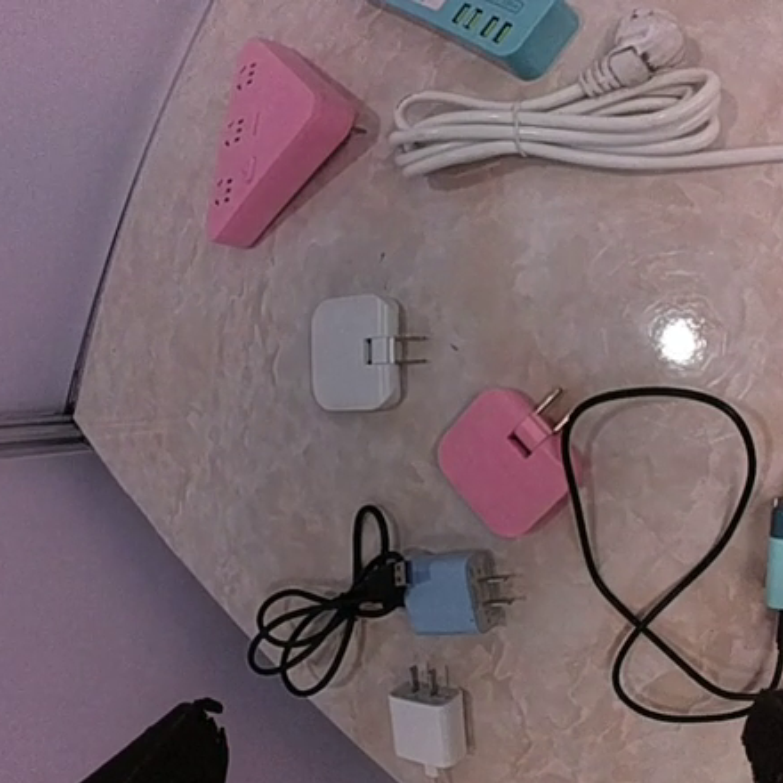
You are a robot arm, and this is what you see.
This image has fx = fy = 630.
If something struck the blue adapter located at 516,34 on its right as seen in the photo, would the blue adapter located at 516,34 move toward the edge or the middle of the frame?
the middle
If the blue adapter located at 516,34 started tipping sideways toward the pink adapter located at 290,116, which side of the blue adapter located at 516,34, right or left as the camera sees it, would need a brace?
left
